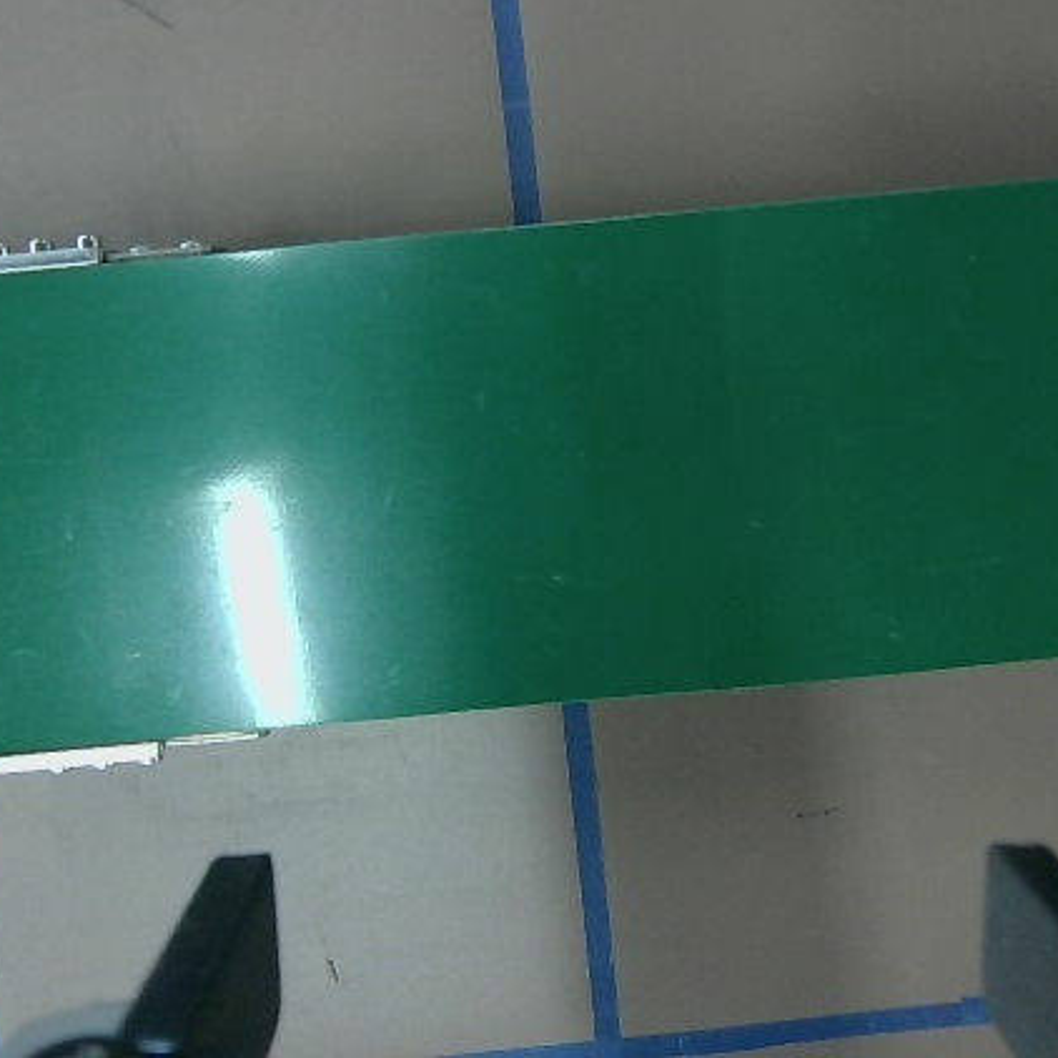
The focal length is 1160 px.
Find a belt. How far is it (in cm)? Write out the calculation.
Position in the image: (597, 507)
Endpoints: (588, 224), (626, 696)
Apparent span = sqrt((626 - 588)^2 + (696 - 224)^2) = 474 px
Physical span ≈ 15.0 cm
Distance = focal length * physical span / apparent span = 1160 * 15.0 / 474 = 36.7 cm
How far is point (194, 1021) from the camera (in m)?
0.11
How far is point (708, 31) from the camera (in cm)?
42.1
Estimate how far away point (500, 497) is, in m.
0.37
